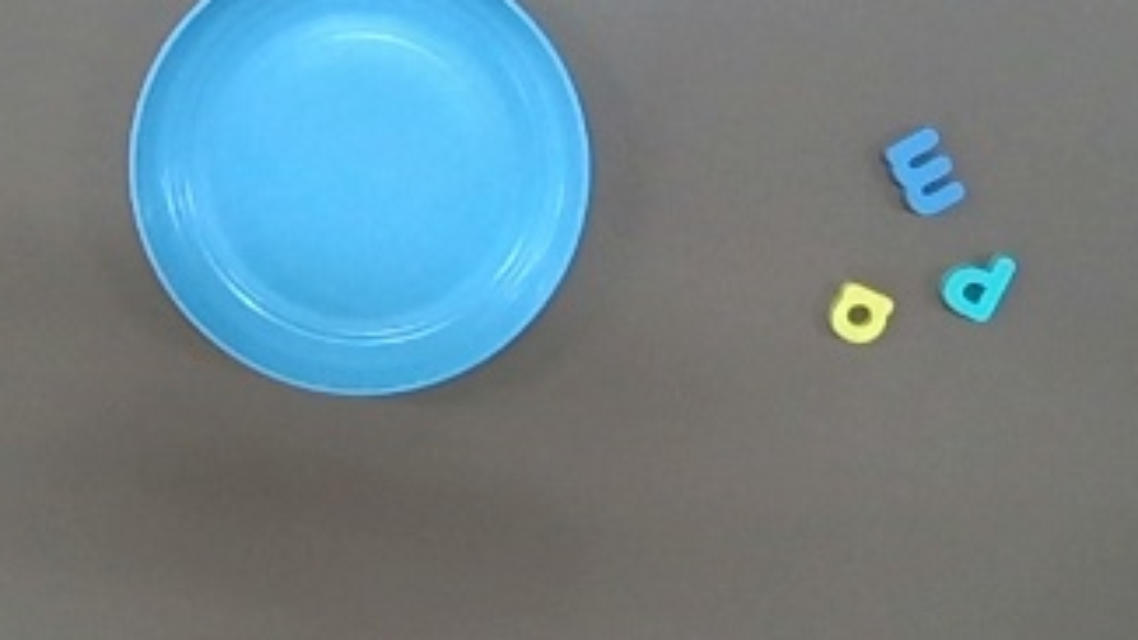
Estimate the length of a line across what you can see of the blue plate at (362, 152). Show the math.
Actual span ~ 19.6 cm
Opposite edges: (131, 167), (586, 167)
Span in pixels = 586 - 131 = 455 px
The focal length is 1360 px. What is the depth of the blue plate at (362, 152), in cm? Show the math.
Depth = focal length * actual span / span in pixels = 1360 * 19.6 / 455 = 58.6 cm
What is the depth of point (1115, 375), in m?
0.618
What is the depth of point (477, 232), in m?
0.603
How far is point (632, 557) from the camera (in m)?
0.640
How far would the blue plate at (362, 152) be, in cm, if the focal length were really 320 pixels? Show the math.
Depth = focal length * actual span / span in pixels = 320 * 19.6 / 455 = 13.8 cm
